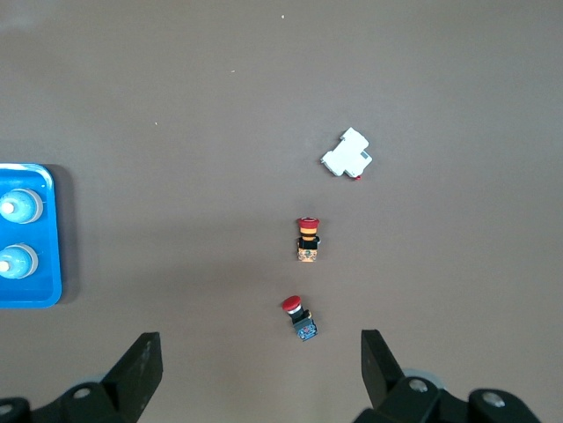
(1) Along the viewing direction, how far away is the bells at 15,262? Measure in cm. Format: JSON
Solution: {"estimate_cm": 59.9}
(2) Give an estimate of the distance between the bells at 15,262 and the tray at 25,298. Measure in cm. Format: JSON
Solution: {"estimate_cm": 7.8}
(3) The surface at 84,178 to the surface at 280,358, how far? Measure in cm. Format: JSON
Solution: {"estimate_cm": 50.2}
